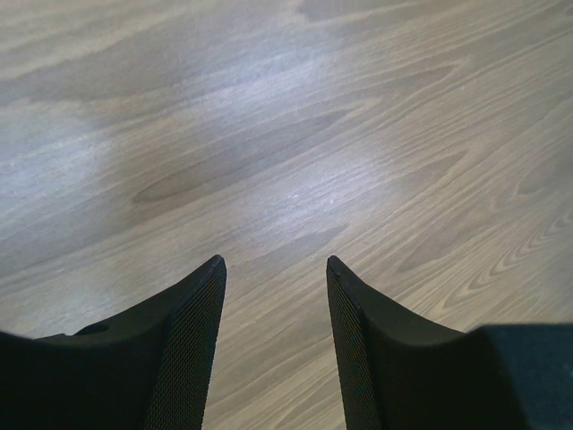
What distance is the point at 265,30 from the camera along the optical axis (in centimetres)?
21.5

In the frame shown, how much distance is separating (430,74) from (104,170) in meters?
0.243

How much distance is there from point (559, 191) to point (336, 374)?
0.309 metres

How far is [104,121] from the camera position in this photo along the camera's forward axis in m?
0.191

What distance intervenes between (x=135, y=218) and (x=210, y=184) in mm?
49

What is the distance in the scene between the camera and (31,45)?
0.562ft

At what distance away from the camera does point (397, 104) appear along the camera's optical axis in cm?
26.6

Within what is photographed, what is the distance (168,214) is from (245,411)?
0.167 metres

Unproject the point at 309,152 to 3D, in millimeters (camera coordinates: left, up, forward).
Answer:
(-14, 46, 245)

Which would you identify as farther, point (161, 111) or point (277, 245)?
point (277, 245)

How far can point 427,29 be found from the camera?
26.2cm

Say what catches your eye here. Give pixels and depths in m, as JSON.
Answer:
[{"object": "table", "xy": [295, 116], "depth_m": 0.235}]

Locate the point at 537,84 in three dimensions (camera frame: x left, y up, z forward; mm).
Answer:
(-234, 126, 325)

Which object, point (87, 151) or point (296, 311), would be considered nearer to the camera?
point (87, 151)

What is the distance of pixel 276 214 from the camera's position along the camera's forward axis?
0.804 ft

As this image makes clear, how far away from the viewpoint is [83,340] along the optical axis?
0.204 ft

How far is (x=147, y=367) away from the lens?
0.225ft

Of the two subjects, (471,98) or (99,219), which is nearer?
(99,219)
